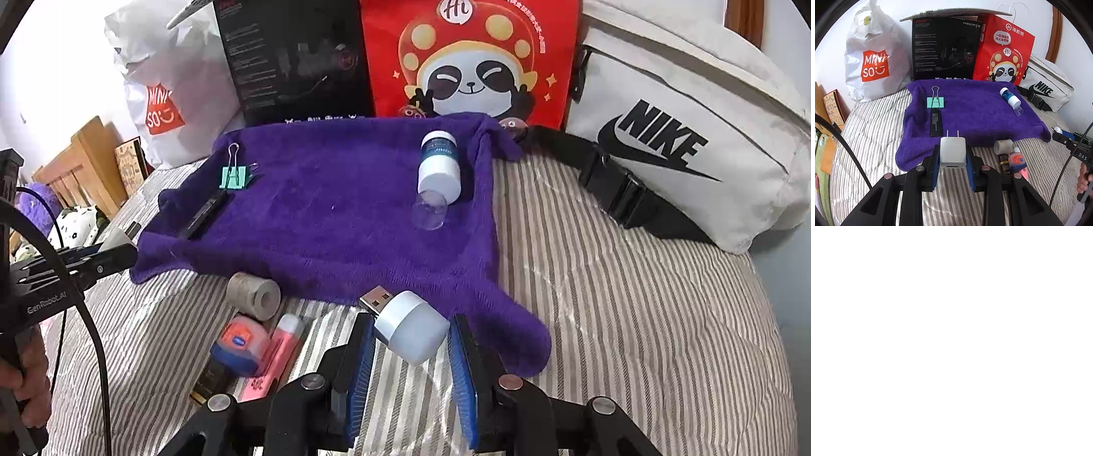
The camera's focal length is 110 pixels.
> Say the depth of the blue-and-orange tub at (1017, 161). Measure in millimeters.
roughly 157 millimetres
> Compute the depth of the tape roll at (1003, 146) in camera coordinates. Measure in millimeters.
roughly 177 millimetres
> Of the two, the dark tube at (1005, 165) and the black strip at (936, 122), which one is farther back?
the black strip
